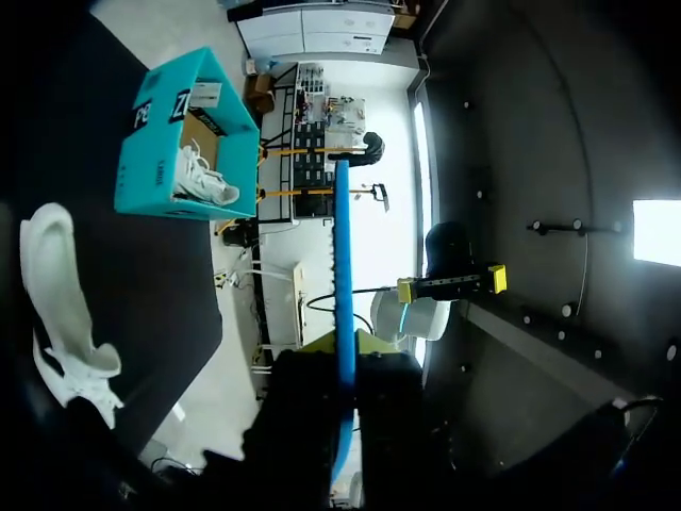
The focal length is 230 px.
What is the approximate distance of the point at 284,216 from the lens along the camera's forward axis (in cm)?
298.2

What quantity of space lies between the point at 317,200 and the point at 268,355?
101.25 inches

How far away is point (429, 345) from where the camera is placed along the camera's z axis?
319.7 centimetres

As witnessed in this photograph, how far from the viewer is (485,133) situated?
8.130 ft

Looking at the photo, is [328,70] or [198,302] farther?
[328,70]

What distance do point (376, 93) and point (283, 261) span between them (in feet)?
10.266

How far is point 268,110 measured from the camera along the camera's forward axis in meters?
2.752

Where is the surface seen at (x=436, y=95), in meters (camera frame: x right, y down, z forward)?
(1.491, -2.535, 2.803)

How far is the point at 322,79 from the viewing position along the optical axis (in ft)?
8.879

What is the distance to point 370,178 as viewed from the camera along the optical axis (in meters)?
3.131

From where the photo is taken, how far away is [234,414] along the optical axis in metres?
1.698

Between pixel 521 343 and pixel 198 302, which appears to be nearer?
pixel 198 302

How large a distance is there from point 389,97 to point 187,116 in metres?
3.723

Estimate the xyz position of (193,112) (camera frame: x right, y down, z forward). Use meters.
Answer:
(-0.395, -0.357, 0.396)

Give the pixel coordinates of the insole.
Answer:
[345,257]

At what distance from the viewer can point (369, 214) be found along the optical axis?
3.155 m

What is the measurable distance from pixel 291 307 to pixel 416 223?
2.301 meters

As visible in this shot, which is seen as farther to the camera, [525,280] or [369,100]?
[369,100]
